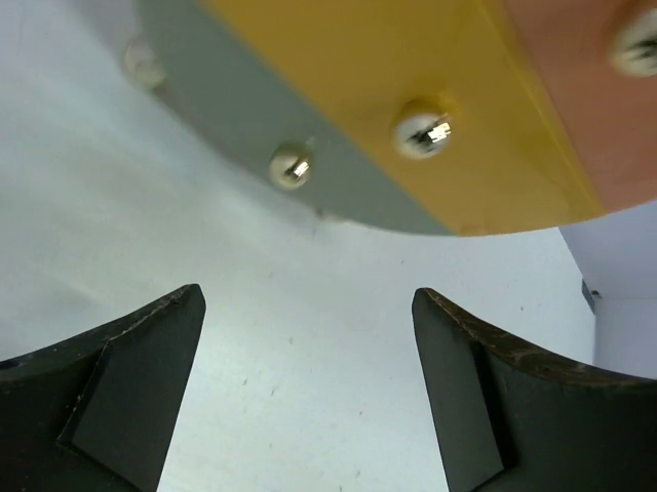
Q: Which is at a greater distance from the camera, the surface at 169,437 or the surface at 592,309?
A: the surface at 592,309
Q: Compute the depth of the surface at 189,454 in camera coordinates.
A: 22.1 cm
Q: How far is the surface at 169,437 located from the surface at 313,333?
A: 17.6 cm
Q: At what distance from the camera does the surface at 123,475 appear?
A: 9.3 cm
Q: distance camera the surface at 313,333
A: 29.3 cm
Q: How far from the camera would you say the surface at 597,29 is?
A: 11.4 cm
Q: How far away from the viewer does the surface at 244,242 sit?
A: 25.9 cm
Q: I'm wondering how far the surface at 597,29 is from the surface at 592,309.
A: 89.9 cm
